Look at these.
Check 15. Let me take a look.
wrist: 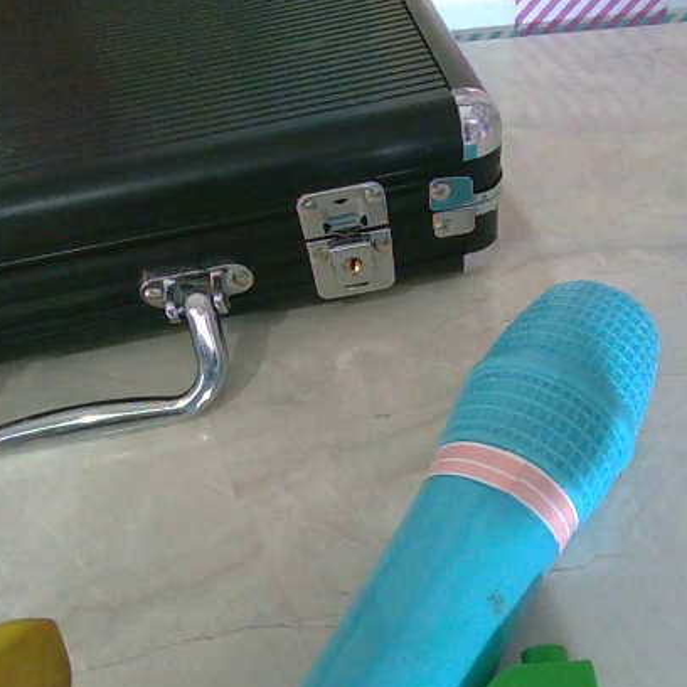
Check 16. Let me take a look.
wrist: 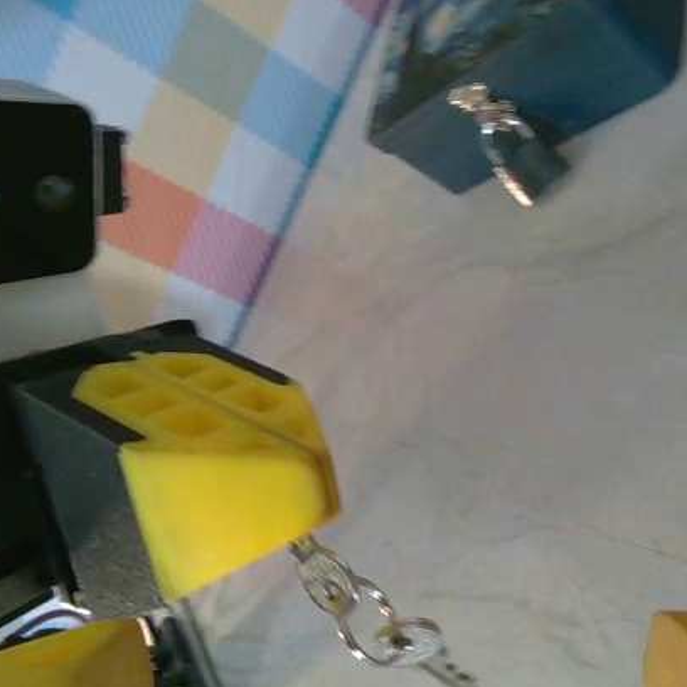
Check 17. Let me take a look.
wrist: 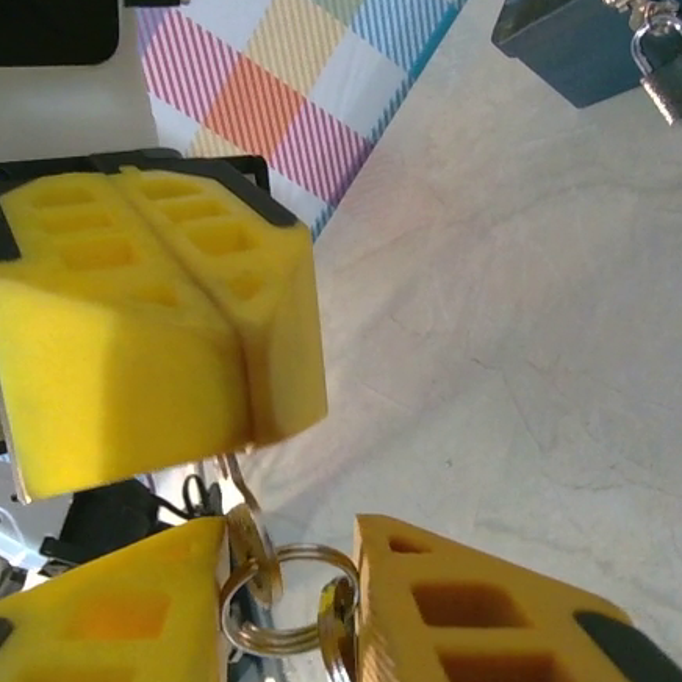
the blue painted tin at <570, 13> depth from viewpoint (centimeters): 31.6
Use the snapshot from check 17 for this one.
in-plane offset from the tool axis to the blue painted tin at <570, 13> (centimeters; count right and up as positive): [14.7, 7.6]
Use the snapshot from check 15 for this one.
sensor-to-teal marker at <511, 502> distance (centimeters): 14.1
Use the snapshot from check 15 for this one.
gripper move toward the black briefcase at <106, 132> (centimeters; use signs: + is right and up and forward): [-8.9, 5.8, 15.3]
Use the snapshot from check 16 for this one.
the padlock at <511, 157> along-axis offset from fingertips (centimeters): 32.0
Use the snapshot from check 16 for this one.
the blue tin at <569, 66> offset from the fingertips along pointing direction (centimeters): 29.5
